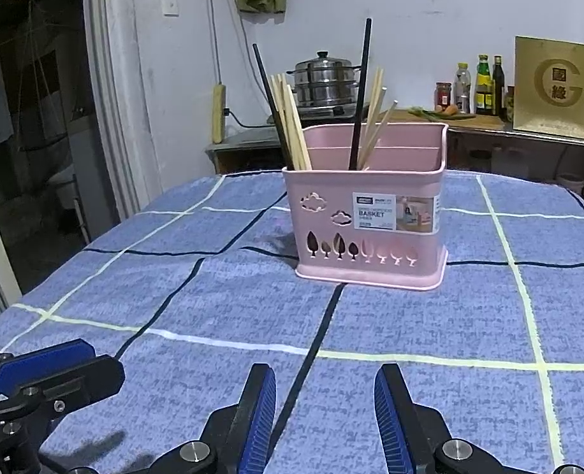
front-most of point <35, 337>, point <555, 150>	point <35, 337>
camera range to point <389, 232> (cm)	34.1
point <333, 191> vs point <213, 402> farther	point <333, 191>
